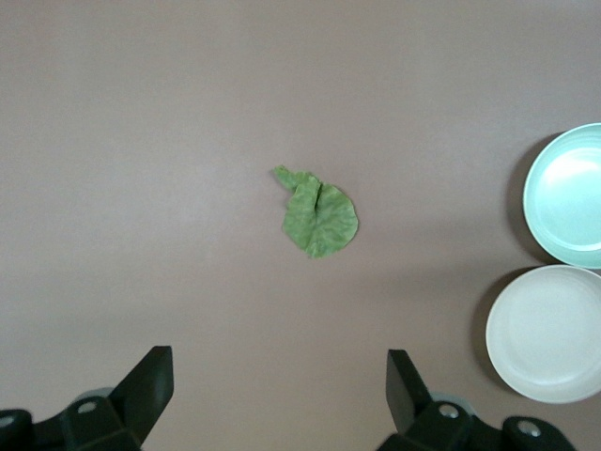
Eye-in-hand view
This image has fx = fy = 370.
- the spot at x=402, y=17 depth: 51.1 centimeters
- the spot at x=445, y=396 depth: 54.2 centimeters
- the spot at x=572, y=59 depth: 50.7 centimeters
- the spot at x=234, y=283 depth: 54.4 centimeters
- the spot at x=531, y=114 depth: 51.3 centimeters
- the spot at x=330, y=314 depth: 54.2 centimeters
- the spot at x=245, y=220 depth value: 53.7 centimeters
